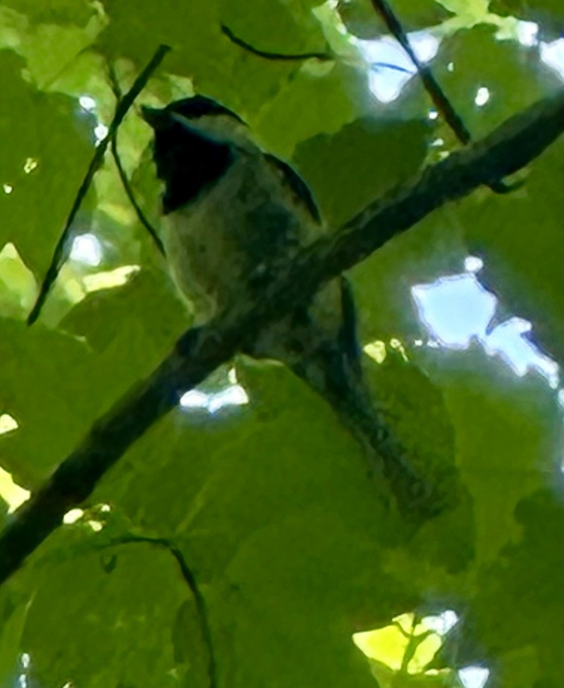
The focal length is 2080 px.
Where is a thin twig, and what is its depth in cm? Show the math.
Position in the image: (88, 179)
Edge pixels: (27, 324), (162, 45)
Size in pixels = √((162 − 27)² + (324 − 45)²) = 310 px
Actual size ≈ 7.5 cm
Depth = focal length × actual size / size in pixels = 2080 × 7.5 / 310 = 50.3 cm
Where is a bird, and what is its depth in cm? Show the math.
Position in the image: (248, 249)
Edge pixels: (165, 108), (420, 510)
Size in pixels = √((420 − 165)² + (510 − 108)²) = 476 px
Actual size ≈ 11.9 cm
Depth = focal length × actual size / size in pixels = 2080 × 11.9 / 476 = 52.0 cm
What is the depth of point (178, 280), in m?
0.512
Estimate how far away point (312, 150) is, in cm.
48.8
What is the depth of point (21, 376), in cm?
49.2
